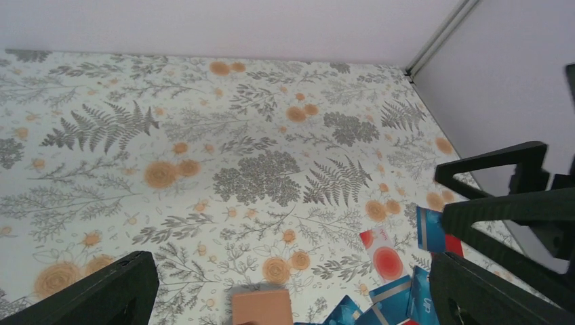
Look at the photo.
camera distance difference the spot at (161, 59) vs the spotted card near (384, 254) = 79 mm
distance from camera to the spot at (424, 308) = 448 mm
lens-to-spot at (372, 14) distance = 641 mm
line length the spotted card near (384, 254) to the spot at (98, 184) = 442 mm
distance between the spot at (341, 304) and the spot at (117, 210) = 334 mm
